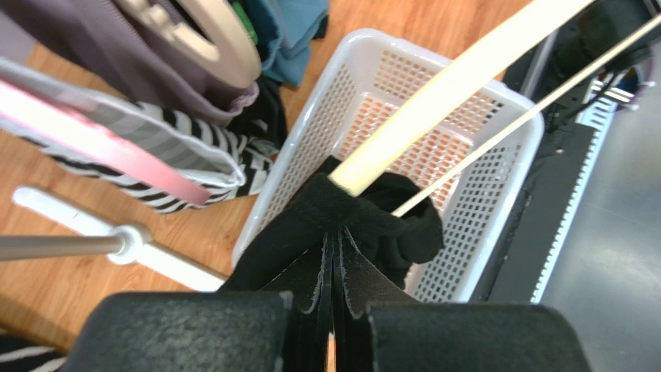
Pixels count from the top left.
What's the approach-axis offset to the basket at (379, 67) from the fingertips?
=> 33.3 cm
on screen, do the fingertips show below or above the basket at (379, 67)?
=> below
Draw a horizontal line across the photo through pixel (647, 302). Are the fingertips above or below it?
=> above
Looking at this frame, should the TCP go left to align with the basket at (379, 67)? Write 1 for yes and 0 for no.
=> 0
